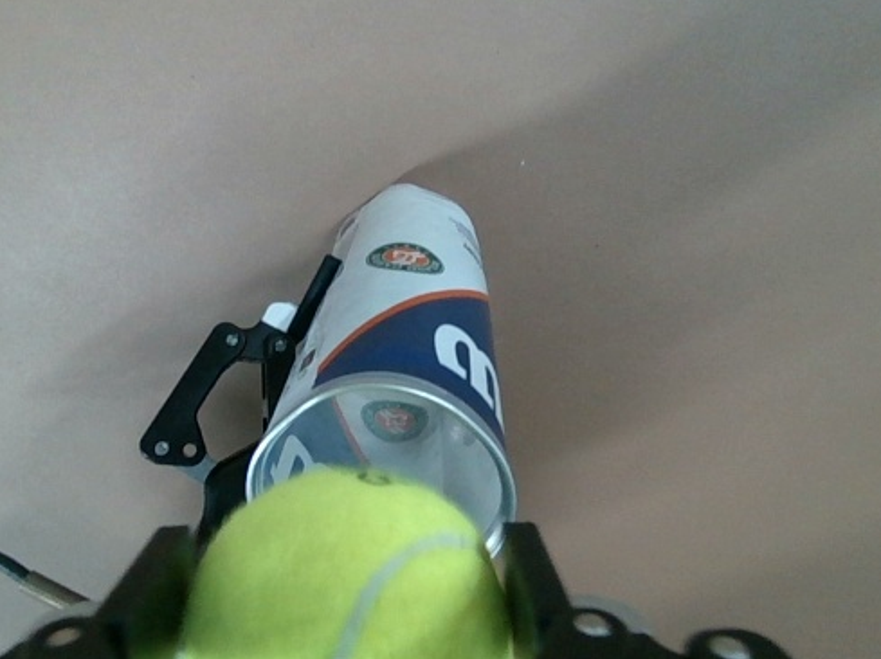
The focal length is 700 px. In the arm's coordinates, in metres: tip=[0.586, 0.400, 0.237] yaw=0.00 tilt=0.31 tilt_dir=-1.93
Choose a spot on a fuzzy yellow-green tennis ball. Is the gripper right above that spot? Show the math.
Fuzzy yellow-green tennis ball: at (346, 602)
Where the gripper would land: (364, 471)
Gap right in the image: about 0.005 m (as if seen from straight overhead; perspective puts the point's pixel left of the landing spot)
Gap up in the image: about 0.018 m (as if seen from straight overhead; perspective puts the point's pixel below the landing spot)
Image right, in the arm's axes = (cos(yaw), sin(yaw)) = (cos(0.00), sin(0.00)) = (1.000, 0.000)
Image up, in the arm's axes = (-sin(yaw), cos(yaw)) = (0.000, 1.000)
Move = gap right * image right + gap up * image up = 0.005 * (1.000, 0.000) + 0.018 * (0.000, 1.000) = (0.005, 0.018) m
Target = tip + move = (0.586, 0.400) + (0.005, 0.018) = (0.591, 0.418) m
Distance to move = sqrt(0.005^2 + 0.018^2) = 0.019 m
Lined up (within 0.02 m)? 0.019 < 0.02, so yes
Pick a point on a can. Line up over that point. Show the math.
Can: at (391, 389)
Where the gripper would land: (364, 471)
Gap right in the image: about 0.007 m
Gap up in the image: about 0.025 m
Image right, in the arm's axes = (cos(yaw), sin(yaw)) = (cos(0.00), sin(0.00)) = (1.000, 0.000)
Image up, in the arm's axes = (-sin(yaw), cos(yaw)) = (0.000, 1.000)
Move = gap right * image right + gap up * image up = 0.007 * (1.000, 0.000) + 0.025 * (0.000, 1.000) = (0.007, 0.025) m
Target = tip + move = (0.586, 0.400) + (0.007, 0.025) = (0.593, 0.425) m
Distance to move = sqrt(0.007^2 + 0.025^2) = 0.026 m
Lined up before moving (within 0.02 m)? 0.026 >= 0.02, so no
